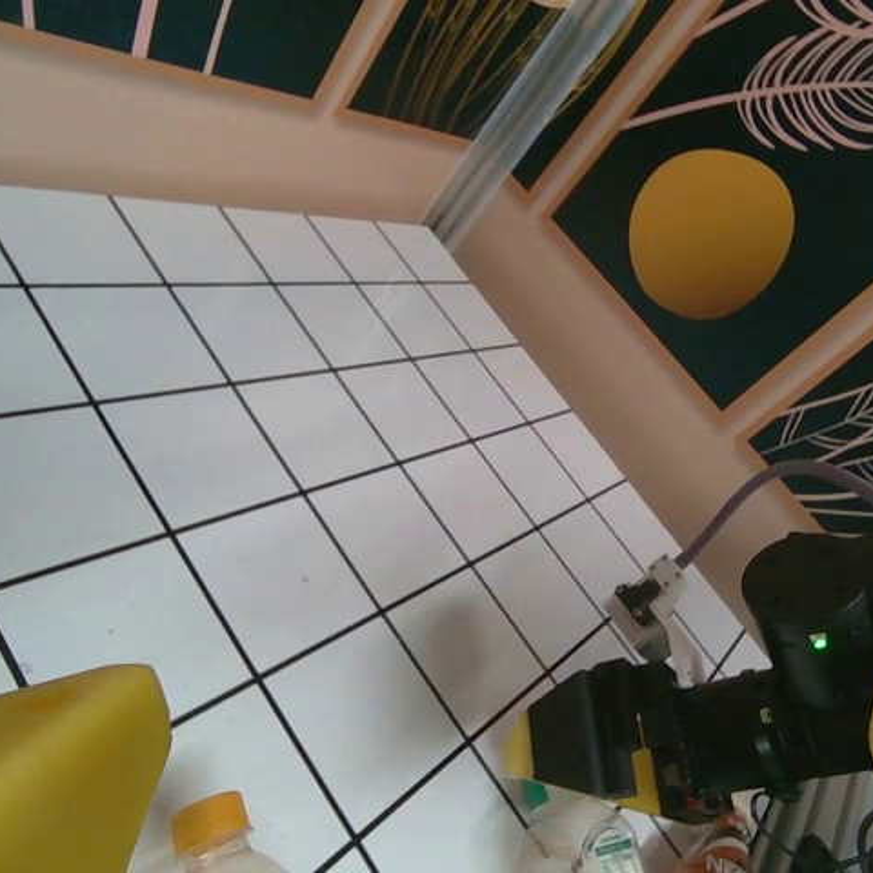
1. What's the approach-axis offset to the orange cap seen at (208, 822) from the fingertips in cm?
12.8
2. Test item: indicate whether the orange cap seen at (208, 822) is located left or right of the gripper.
left
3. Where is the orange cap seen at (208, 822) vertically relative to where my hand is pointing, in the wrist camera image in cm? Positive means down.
20.5
